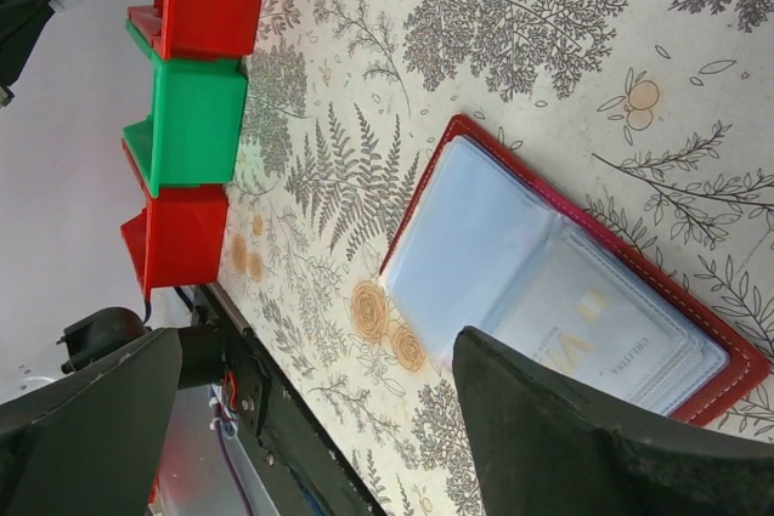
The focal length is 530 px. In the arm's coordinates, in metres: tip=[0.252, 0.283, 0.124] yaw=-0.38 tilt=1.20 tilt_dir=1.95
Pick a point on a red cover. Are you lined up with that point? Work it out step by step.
Red cover: pixel (746, 369)
Where the gripper would land if it went straight down: (559, 299)
Offset right in the picture ≈ 0.059 m
Offset up in the picture ≈ -0.013 m
Picture right, in the arm's axes = (cos(yaw), sin(yaw)) = (cos(-0.38), sin(-0.38)) = (0.929, -0.371)
Picture up, in the arm's axes = (-sin(yaw), cos(yaw)) = (0.371, 0.929)
Move = offset right · picture right + offset up · picture up = 0.059 · (0.929, -0.371) + (-0.013) · (0.371, 0.929) = (0.050, -0.034) m
Goal = tip + move = (0.252, 0.283) + (0.050, -0.034) = (0.302, 0.249) m
Length of the move = √(0.050² + (-0.034)²) = 0.060 m
Lined up (within 0.02 m)? 0.060 ≥ 0.02, so no
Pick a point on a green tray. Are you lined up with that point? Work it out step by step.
Green tray: pixel (181, 145)
Where the gripper would land if it went straight down: (559, 299)
Offset right in the picture ≈ -0.344 m
Offset up in the picture ≈ 0.090 m
Picture right, in the arm's axes = (cos(yaw), sin(yaw)) = (cos(-0.38), sin(-0.38)) = (0.929, -0.371)
Picture up, in the arm's axes = (-sin(yaw), cos(yaw)) = (0.371, 0.929)
Move = offset right · picture right + offset up · picture up = -0.344 · (0.929, -0.371) + 0.090 · (0.371, 0.929) = (-0.286, 0.211) m
Goal = tip + move = (0.252, 0.283) + (-0.286, 0.211) = (-0.034, 0.494) m
Length of the move = √((-0.286)² + 0.211²) = 0.355 m
Lined up (within 0.02 m)? 0.355 ≥ 0.02, so no
